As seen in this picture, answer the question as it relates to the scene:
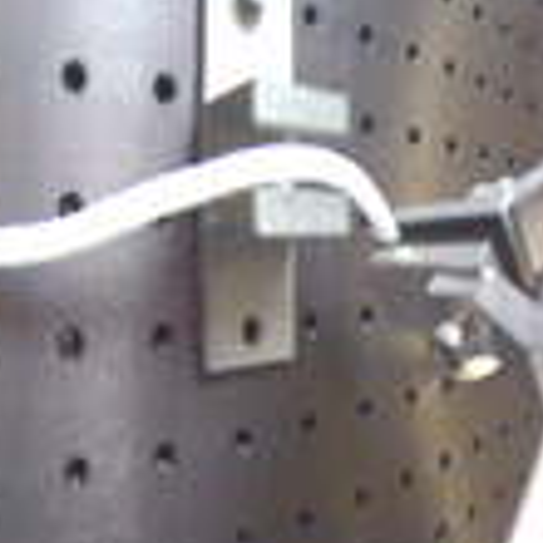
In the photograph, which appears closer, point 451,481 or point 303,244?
point 303,244

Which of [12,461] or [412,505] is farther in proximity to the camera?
[412,505]

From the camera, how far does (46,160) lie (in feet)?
0.37

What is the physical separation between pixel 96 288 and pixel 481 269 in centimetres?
8.8

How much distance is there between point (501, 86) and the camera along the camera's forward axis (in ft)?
0.73

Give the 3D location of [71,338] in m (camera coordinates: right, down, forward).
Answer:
(-0.053, 0.013, 0.131)

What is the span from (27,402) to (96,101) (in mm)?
57

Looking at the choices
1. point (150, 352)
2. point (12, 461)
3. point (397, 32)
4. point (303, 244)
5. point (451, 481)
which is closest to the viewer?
point (12, 461)

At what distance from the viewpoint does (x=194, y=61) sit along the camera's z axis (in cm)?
13.5

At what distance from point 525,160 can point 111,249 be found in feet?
0.68

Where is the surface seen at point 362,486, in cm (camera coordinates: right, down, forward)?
(3.2, 5.7, 17.7)

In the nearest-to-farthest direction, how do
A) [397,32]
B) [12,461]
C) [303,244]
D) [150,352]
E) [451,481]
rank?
[12,461] < [150,352] < [303,244] < [397,32] < [451,481]

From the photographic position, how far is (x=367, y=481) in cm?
17.8

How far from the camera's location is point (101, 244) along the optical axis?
12.2 centimetres

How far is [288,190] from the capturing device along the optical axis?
119 millimetres

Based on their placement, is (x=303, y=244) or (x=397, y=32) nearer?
(x=303, y=244)

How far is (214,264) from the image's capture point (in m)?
0.14

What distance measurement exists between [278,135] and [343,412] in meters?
0.08

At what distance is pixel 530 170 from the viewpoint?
24.2 cm

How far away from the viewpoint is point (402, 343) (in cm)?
18.6

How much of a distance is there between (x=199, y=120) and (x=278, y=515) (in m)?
0.09

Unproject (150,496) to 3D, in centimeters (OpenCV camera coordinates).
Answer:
(-3.2, 4.5, 13.1)
